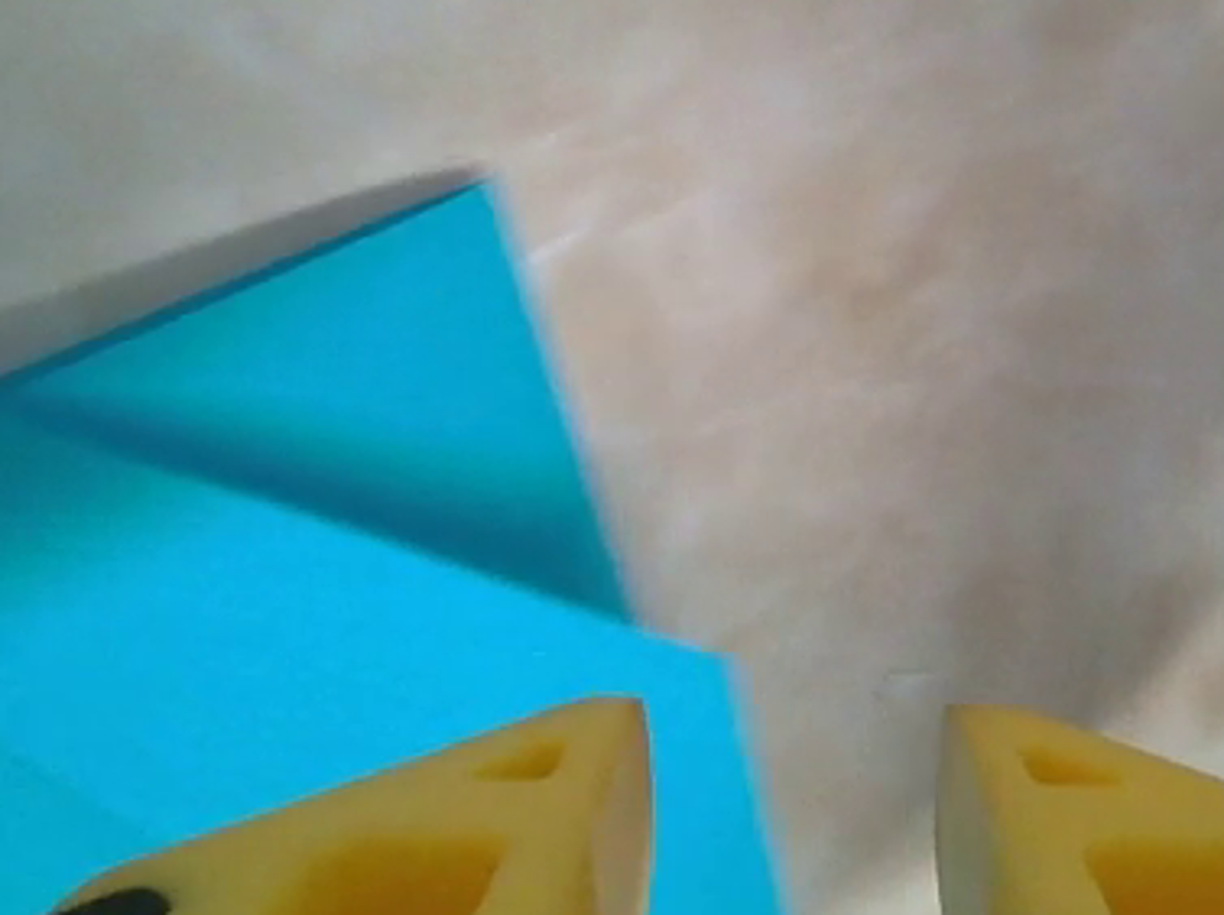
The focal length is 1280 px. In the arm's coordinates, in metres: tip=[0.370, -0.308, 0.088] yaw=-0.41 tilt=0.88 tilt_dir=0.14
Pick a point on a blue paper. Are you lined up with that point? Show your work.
Blue paper: at (202, 653)
Going straight down, the gripper lands at: (359, 592)
Error right in the image ≈ -0.016 m
Error up in the image ≈ -0.003 m
Image right, in the arm's axes = (cos(yaw), sin(yaw)) = (cos(-0.41), sin(-0.41)) = (0.917, -0.399)
Image up, in the arm's axes = (-sin(yaw), cos(yaw)) = (0.399, 0.917)
Move = error right × image right + error up × image up = -0.016 × (0.917, -0.399) + (-0.003) × (0.399, 0.917) = (-0.016, 0.004) m
New position = tip + move = (0.370, -0.308) + (-0.016, 0.004) = (0.354, -0.304) m
Distance to move = √((-0.016)² + 0.004²) = 0.016 m
Lined up (within 0.02 m)? 0.016 < 0.02, so yes
